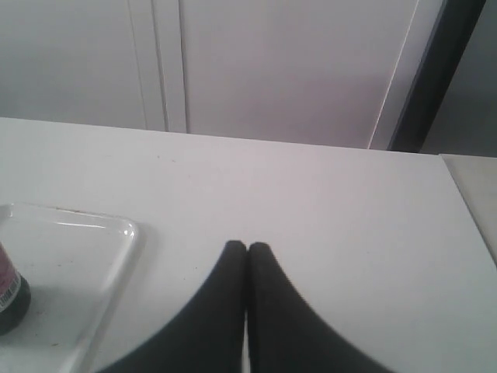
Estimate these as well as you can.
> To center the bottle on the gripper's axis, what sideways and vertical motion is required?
215 mm left; 155 mm down
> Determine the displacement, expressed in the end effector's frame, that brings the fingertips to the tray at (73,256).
197 mm left; 175 mm down; 284 mm forward
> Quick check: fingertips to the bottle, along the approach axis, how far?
201 mm
